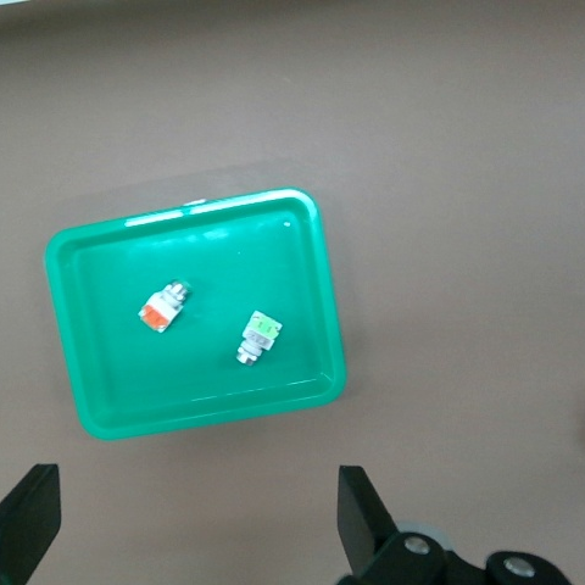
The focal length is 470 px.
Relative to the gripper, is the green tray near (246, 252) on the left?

no

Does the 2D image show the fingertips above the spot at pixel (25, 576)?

Yes.

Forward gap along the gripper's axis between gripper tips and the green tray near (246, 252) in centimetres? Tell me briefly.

It's 43.1 cm.

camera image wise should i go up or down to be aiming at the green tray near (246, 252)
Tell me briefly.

Move up in the image.

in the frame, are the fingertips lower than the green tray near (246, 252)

Yes.

